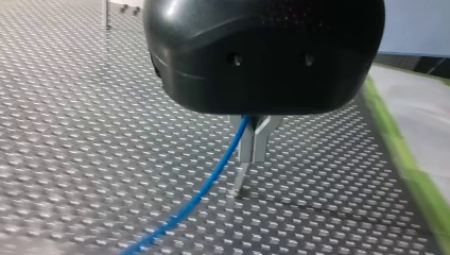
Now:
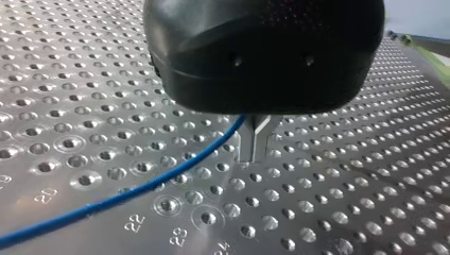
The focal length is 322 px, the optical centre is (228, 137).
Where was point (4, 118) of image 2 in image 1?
[112, 223]
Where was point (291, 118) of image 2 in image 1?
[262, 176]
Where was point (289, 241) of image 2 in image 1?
out of view
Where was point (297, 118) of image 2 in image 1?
[266, 174]
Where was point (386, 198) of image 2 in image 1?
[319, 223]
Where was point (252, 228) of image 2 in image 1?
out of view
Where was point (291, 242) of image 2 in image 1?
out of view
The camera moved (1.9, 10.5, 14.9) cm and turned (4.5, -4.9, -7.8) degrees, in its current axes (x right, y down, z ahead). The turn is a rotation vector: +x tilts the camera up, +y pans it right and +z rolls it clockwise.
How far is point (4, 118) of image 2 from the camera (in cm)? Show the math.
Match in image 1: (112, 223)
Lens distortion: small
Corrected for the turn = (112, 223) rotated by (-4.5, 4.9, 7.8) degrees = (128, 233)
Parallax in x = 128 − 4 = 124 px
Pixels from centre = 128 − 228 = -100 px
Depth = (focal length × move right − pixels from centre × move ahead) ÷ parallax = (322 × 1.9 − (-100) × 14.9) ÷ 124 = (611.8 − (-1490)) ÷ 124 = 2101.8 ÷ 124 = 17.0 cm
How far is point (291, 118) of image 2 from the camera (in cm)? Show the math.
Match in image 1: (262, 176)
Lens distortion: small
Corrected for the turn = (262, 176) rotated by (-4.5, 4.9, 7.8) degrees = (283, 209)
Parallax in y = 209 − 118 = 91 px
Pixels from centre = 209 − 137 = 72 px
Depth = (focal length × move down − pixels from centre × move ahead) ÷ parallax = (322 × 10.5 − 72 × 14.9) ÷ 91 = (3381 − 1072.8) ÷ 91 = 2308.2 ÷ 91 = 25.4 cm
